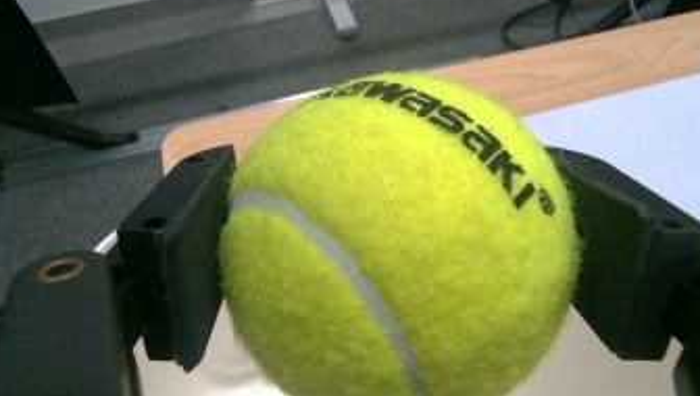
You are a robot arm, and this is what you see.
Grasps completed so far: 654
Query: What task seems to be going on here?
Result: Gripping a tennis ball
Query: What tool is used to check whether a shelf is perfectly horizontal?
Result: A spirit level
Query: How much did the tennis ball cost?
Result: Can't tell from the photo
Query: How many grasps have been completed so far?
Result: 654 grasps
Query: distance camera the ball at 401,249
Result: ~5.5 cm
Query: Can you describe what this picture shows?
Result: A black gripper holds a yellow-green tennis ball with black lettering above a table with a light wooden edge, with a grey floor in the background.
